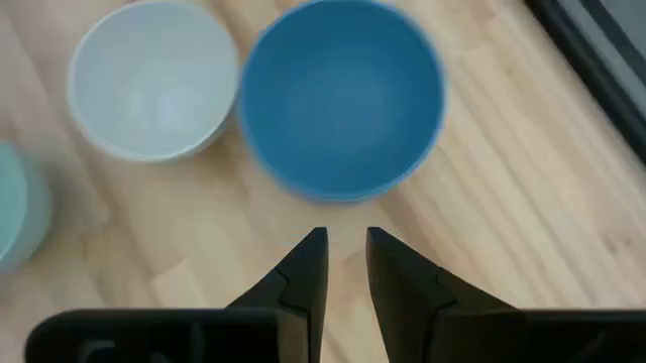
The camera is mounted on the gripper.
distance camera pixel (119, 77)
31.9cm
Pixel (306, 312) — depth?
6.1cm
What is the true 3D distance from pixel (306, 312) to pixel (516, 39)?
43.7cm
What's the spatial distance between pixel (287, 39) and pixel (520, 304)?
34.4cm
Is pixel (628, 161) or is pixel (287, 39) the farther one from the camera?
pixel (628, 161)
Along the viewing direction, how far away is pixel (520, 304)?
33.8cm
